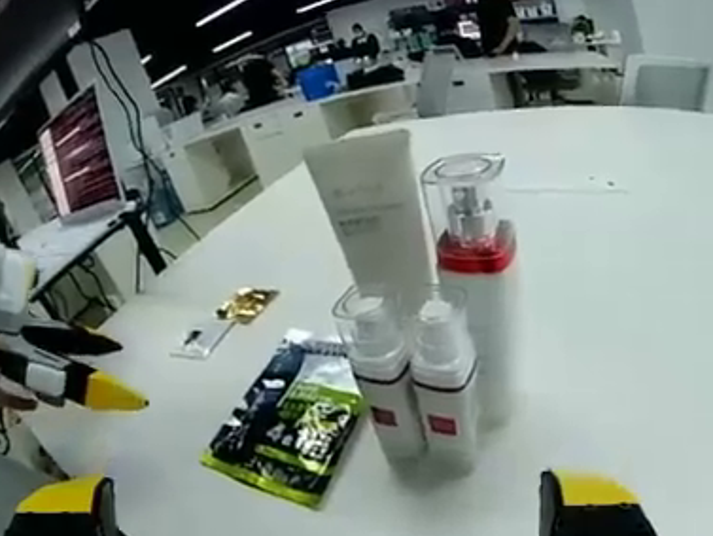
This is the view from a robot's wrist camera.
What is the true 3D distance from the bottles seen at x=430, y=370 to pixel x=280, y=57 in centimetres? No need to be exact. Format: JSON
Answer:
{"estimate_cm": 601}
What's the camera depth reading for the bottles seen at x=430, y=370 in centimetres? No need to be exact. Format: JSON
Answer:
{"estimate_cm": 18}
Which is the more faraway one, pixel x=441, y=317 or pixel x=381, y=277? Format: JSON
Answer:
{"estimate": "pixel x=381, y=277"}
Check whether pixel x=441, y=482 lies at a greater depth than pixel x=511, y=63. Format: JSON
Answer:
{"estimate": false}
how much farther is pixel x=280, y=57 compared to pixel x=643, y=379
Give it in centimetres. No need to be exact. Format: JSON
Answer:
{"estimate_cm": 497}
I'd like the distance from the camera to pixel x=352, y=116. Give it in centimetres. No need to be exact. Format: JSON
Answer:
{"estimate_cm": 296}
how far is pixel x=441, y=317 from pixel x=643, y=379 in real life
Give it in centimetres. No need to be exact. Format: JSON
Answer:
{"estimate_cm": 19}
